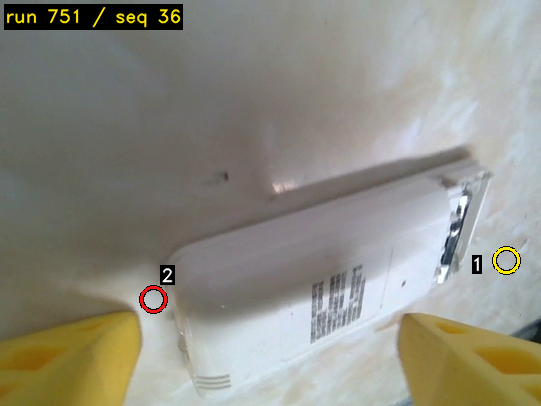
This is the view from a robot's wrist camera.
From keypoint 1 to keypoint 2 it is 21.4 centimeters.
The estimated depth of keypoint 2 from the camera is 9.2 centimeters.
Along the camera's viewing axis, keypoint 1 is 20.5 centimeters out.
